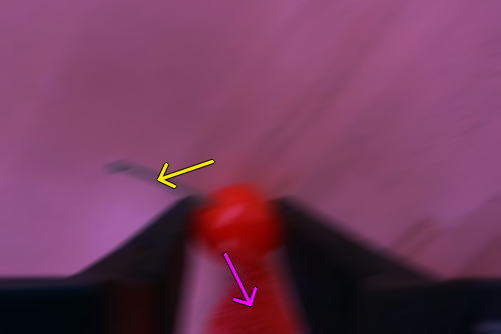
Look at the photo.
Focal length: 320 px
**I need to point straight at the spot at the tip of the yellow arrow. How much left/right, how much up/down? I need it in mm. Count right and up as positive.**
[-26, 15]

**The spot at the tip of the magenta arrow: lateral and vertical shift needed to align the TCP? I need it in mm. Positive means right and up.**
[3, -25]

